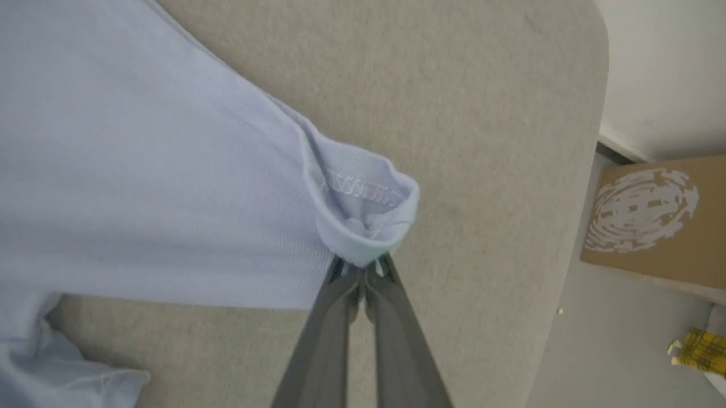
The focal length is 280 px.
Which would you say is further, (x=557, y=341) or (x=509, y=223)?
(x=557, y=341)

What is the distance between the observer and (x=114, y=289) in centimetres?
15.2

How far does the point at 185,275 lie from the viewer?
0.160 m

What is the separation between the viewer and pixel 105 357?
0.160 metres

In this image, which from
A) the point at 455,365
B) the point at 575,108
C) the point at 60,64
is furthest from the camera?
the point at 575,108

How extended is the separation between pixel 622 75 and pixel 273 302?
0.644 metres

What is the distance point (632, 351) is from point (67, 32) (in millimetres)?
1141

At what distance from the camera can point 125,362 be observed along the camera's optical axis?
6.42 inches

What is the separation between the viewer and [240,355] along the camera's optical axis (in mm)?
175

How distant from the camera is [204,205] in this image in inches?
6.21

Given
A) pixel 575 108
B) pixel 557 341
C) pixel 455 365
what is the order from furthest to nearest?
pixel 557 341 → pixel 575 108 → pixel 455 365

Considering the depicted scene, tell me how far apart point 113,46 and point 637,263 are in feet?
2.751

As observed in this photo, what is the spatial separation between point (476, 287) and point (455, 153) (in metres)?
0.105

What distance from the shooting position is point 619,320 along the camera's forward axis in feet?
2.253

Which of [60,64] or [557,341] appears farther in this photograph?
[557,341]

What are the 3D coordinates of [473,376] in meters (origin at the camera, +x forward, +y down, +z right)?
(0.219, 0.138, 0.089)

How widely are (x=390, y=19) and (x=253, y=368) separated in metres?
0.261

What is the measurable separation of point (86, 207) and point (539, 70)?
34.8cm

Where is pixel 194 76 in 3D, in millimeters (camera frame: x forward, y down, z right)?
(156, -71, -94)

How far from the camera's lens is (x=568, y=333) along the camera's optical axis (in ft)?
2.155

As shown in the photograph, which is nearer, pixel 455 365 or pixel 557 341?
pixel 455 365

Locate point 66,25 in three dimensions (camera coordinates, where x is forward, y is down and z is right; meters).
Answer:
(0.142, -0.097, -0.162)

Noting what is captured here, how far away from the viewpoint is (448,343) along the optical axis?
0.688ft
